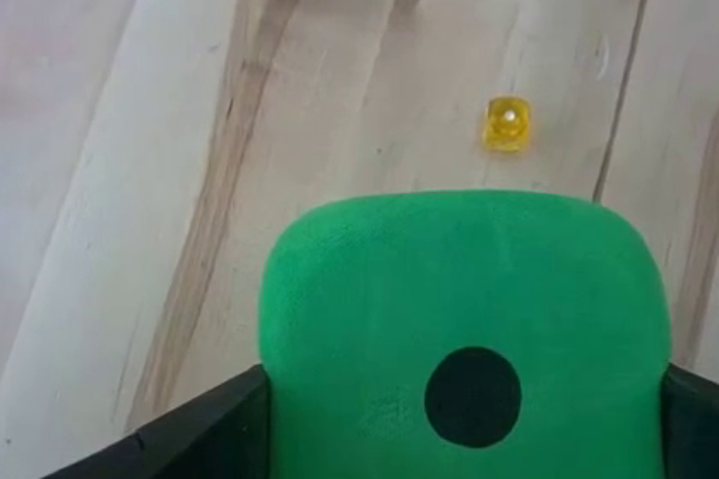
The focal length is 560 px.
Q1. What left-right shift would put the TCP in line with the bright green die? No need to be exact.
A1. 2 mm to the left

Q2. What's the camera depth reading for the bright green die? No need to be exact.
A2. 97 mm

